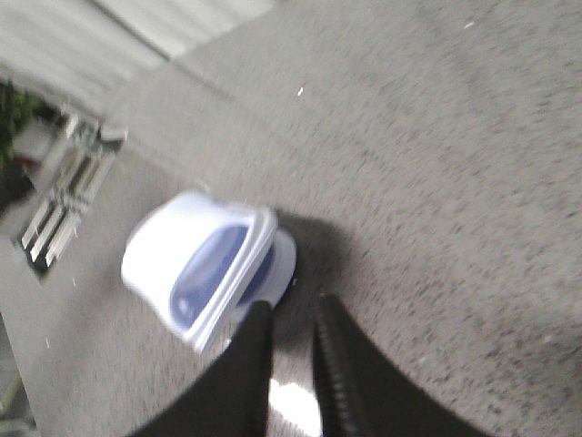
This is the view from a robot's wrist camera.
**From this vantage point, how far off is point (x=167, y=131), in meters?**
0.722

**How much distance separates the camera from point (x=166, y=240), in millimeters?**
296

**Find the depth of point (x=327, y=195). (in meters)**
0.351

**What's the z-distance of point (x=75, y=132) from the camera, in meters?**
1.102

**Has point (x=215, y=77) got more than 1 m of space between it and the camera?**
No

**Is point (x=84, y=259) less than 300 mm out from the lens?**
No

